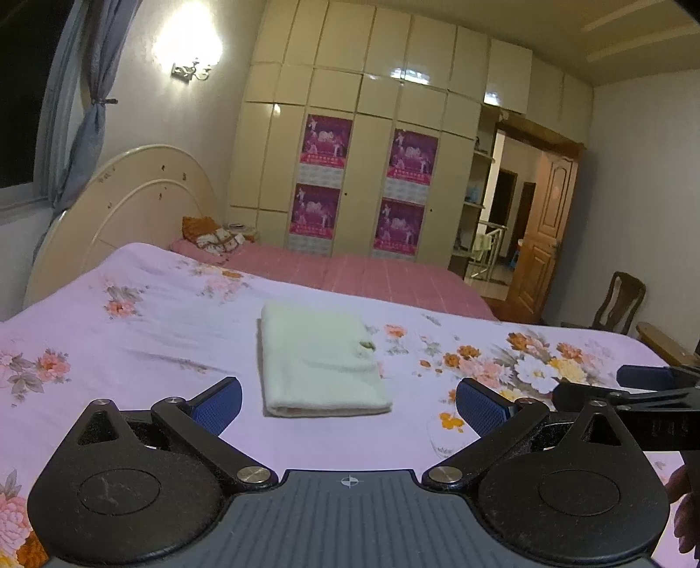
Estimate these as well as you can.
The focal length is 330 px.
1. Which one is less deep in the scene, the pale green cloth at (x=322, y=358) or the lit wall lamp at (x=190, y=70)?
The pale green cloth
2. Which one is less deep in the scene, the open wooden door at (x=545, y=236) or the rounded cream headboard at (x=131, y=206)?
The rounded cream headboard
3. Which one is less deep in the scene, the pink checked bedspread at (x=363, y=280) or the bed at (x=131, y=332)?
The bed
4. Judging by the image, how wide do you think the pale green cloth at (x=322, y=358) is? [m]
About 0.19 m
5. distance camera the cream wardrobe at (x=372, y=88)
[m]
About 2.45 m
